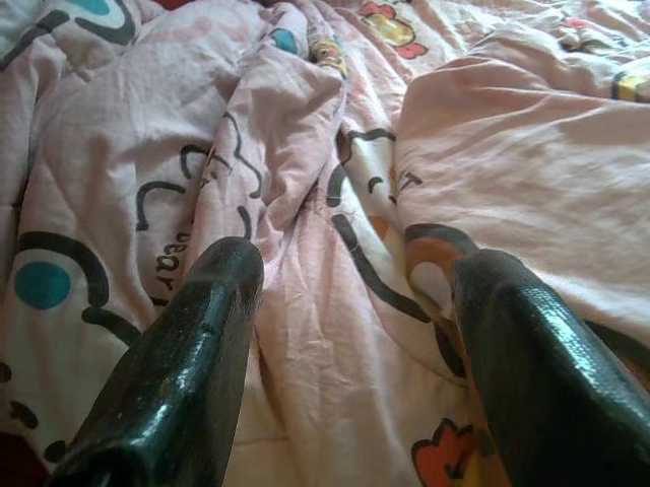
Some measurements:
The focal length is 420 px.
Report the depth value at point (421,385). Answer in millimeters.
229 mm

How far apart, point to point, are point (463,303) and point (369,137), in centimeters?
27.3 cm

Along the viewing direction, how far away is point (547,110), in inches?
11.0 in

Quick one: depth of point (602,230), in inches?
9.1 in

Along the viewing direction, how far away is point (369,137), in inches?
13.7 in

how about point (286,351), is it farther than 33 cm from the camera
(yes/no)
no

